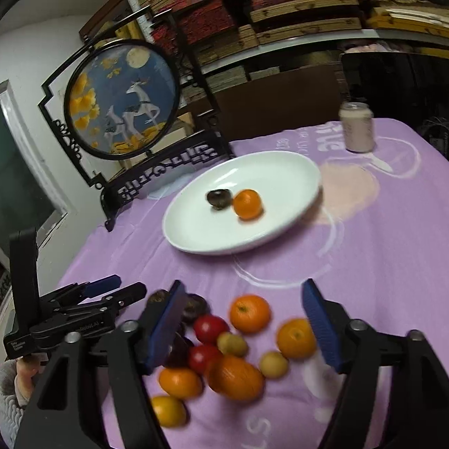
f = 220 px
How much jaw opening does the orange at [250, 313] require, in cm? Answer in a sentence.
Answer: It measures about 4.0 centimetres.
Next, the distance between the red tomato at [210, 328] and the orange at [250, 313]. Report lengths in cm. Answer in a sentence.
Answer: My estimate is 4.1 centimetres.
